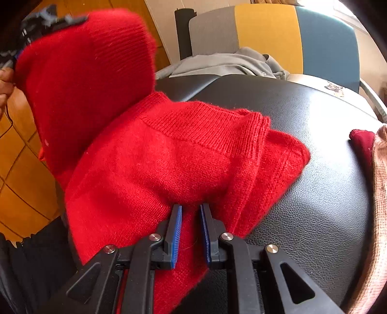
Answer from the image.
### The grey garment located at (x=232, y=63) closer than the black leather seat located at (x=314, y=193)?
No.

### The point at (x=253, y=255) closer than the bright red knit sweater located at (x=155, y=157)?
Yes.

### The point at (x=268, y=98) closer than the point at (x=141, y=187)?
No.

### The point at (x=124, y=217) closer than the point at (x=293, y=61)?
Yes.

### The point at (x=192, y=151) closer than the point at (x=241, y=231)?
No.

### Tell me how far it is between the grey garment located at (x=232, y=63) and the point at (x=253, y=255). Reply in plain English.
The straight-line distance between the grey garment located at (x=232, y=63) and the point at (x=253, y=255) is 75.4 cm.

